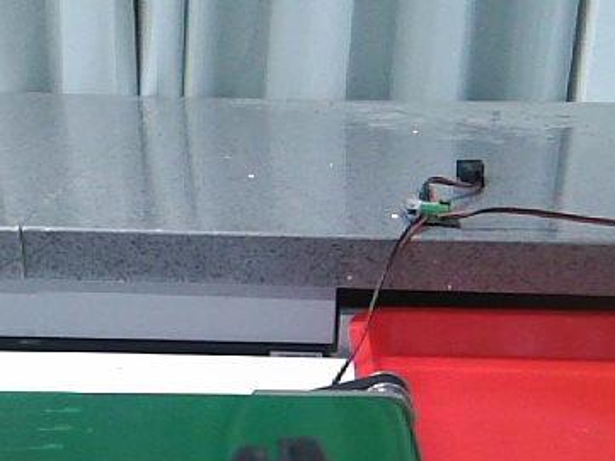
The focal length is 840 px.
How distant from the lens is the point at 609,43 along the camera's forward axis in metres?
1.136

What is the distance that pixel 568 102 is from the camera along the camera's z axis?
1.144 meters

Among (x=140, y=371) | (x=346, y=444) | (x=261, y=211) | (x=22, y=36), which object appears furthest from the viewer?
(x=22, y=36)

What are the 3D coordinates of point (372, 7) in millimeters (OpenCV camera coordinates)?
(85, -295, 1141)

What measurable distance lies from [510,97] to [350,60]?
231mm

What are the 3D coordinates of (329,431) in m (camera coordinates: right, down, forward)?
(0.010, 0.091, 0.378)

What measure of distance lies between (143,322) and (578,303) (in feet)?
1.027

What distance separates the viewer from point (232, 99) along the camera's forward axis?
1117 mm

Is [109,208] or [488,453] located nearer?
[488,453]

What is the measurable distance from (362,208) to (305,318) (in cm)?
9.7

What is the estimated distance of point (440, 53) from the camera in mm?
1155

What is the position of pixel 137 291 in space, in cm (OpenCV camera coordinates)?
(-12.4, 4.4, 60.1)

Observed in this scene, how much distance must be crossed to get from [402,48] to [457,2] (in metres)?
0.092

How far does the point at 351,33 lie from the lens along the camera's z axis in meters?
1.133

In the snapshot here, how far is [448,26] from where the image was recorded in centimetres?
114.2

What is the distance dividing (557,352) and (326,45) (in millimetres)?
653

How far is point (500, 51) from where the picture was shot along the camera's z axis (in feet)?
3.865

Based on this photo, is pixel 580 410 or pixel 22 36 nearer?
pixel 580 410

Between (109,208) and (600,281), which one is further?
(109,208)

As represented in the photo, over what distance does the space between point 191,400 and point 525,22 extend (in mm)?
906

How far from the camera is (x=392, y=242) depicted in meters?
0.575

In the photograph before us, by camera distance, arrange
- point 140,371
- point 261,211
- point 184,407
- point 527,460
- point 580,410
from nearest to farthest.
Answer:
1. point 184,407
2. point 527,460
3. point 580,410
4. point 140,371
5. point 261,211

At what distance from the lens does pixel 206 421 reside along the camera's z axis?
384 mm
